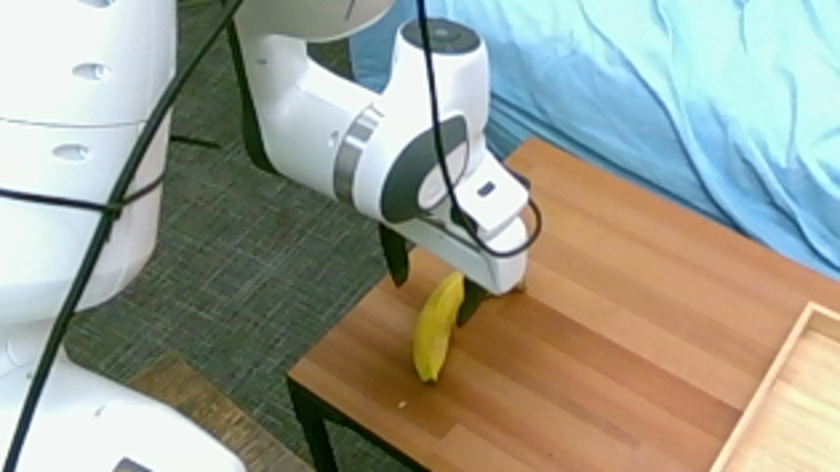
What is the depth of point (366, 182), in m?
0.86
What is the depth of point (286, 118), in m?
0.86
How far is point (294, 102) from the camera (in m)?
0.86
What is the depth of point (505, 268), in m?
1.01
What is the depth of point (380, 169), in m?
0.85
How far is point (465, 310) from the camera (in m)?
1.10
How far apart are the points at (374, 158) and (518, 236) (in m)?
0.20
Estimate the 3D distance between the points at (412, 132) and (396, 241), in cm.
27.3
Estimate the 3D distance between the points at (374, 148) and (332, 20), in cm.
18.8
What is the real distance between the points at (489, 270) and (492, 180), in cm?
9.0
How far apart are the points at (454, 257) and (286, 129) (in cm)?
24.6
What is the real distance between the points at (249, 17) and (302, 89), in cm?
10.9
